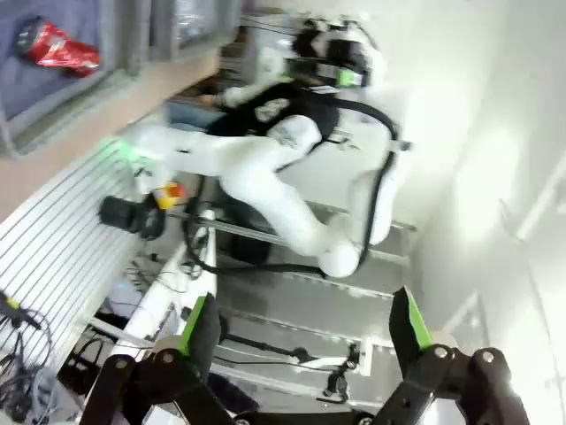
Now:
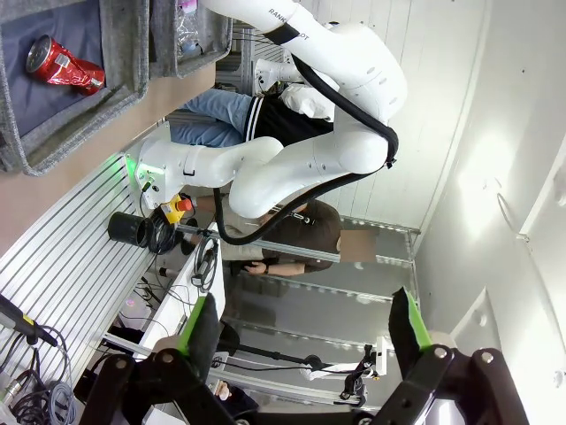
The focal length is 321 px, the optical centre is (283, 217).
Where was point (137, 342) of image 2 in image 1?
[122, 328]
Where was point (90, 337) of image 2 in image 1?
[76, 322]
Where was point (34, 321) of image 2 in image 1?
[19, 305]
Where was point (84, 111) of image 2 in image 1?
[77, 93]
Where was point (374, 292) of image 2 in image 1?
[366, 287]
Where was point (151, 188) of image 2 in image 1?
[144, 172]
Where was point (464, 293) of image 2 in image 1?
[457, 294]
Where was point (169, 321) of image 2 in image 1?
[156, 308]
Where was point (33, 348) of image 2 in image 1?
[17, 331]
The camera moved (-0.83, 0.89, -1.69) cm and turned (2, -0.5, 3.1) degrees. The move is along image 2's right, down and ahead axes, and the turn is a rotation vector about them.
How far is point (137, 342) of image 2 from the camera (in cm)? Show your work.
Match in image 1: (122, 328)
Lens distortion: too large to triangulate
Depth ≈ 79.4 cm
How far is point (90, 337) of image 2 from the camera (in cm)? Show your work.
Match in image 1: (76, 322)
Lens distortion: too large to triangulate
Depth ≈ 71.4 cm
